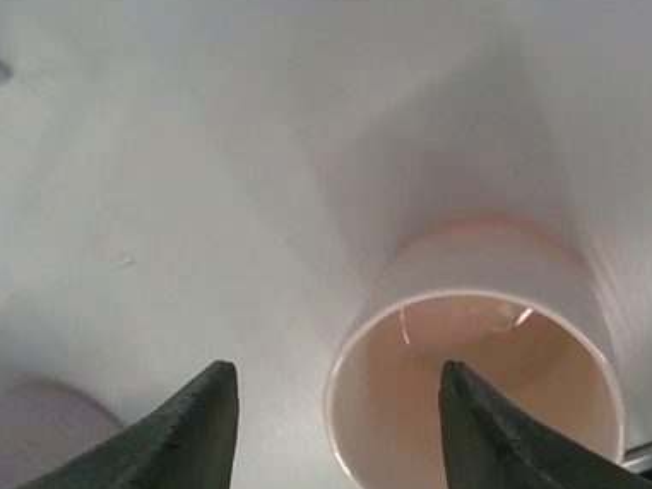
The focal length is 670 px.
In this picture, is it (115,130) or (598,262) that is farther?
(115,130)

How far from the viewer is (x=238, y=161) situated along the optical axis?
27.9 centimetres

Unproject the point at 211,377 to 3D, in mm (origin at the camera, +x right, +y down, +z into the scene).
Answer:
(-22, 26, 130)

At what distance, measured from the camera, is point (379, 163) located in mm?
264

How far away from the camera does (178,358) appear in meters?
0.317

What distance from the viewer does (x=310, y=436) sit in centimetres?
31.0

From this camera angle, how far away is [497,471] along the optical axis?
0.296 ft

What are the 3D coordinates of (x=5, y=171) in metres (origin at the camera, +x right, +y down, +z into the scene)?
(-0.146, -0.033, 0.312)

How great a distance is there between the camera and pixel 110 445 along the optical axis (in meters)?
0.096

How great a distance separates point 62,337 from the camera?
0.332 metres

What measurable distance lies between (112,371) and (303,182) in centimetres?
14.3

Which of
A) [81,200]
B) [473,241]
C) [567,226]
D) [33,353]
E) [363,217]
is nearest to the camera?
[473,241]

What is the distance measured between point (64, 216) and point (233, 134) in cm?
9.5

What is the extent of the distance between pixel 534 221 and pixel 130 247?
6.93 inches

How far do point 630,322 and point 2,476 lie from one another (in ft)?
0.879

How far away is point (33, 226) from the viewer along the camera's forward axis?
0.317 m

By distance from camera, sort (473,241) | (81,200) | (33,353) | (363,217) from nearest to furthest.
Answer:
(473,241)
(363,217)
(81,200)
(33,353)

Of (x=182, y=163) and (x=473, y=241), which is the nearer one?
(x=473, y=241)

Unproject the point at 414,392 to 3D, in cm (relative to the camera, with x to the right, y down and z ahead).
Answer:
(3.6, 6.0, 26.8)

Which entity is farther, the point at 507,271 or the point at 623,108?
the point at 623,108

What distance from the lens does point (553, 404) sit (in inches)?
10.00

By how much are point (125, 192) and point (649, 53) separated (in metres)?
0.214

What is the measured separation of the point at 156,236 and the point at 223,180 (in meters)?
0.043
